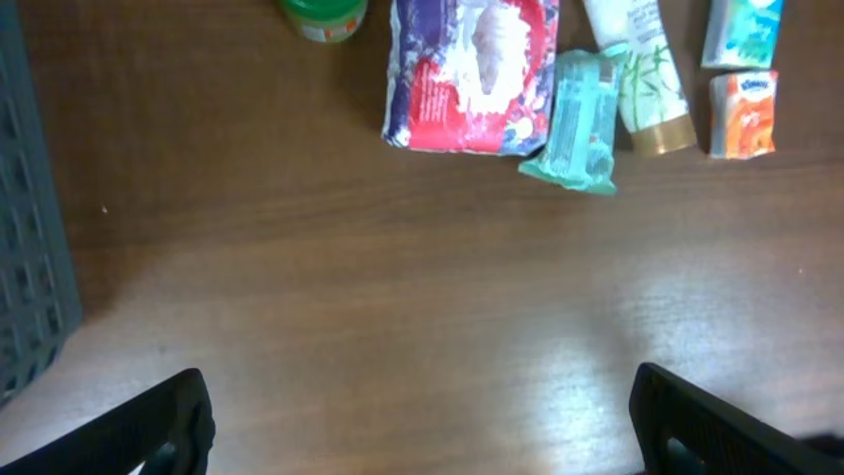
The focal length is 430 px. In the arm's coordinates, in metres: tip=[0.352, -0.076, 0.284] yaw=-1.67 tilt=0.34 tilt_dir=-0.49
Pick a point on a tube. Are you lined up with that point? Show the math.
Tube: at (625, 20)
Spot straight below the gripper: (379, 229)
Offset right in the image: about 0.202 m
Offset up in the image: about 0.177 m
Image right, in the arm's axes = (cos(yaw), sin(yaw)) = (cos(-1.67), sin(-1.67)) = (-0.099, -0.995)
Image up, in the arm's axes = (-sin(yaw), cos(yaw)) = (0.995, -0.099)
Move = offset right * image right + offset up * image up = 0.202 * (-0.099, -0.995) + 0.177 * (0.995, -0.099) = (0.156, -0.219) m
Goal = tip + move = (0.352, -0.076) + (0.156, -0.219) = (0.508, -0.295) m
Distance to move = sqrt(0.156^2 + (-0.219)^2) = 0.269 m
Lined up (within 0.02 m)? 0.269 >= 0.02, so no
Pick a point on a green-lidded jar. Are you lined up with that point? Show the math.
Green-lidded jar: at (326, 20)
Spot straight below the gripper: (379, 229)
Offset right in the image: about -0.037 m
Offset up in the image: about 0.151 m
Image right, in the arm's axes = (cos(yaw), sin(yaw)) = (cos(-1.67), sin(-1.67)) = (-0.099, -0.995)
Image up, in the arm's axes = (-sin(yaw), cos(yaw)) = (0.995, -0.099)
Move = offset right * image right + offset up * image up = -0.037 * (-0.099, -0.995) + 0.151 * (0.995, -0.099) = (0.154, 0.022) m
Goal = tip + move = (0.352, -0.076) + (0.154, 0.022) = (0.506, -0.054) m
Distance to move = sqrt(0.154^2 + 0.022^2) = 0.156 m
Lined up (within 0.02 m)? 0.156 >= 0.02, so no
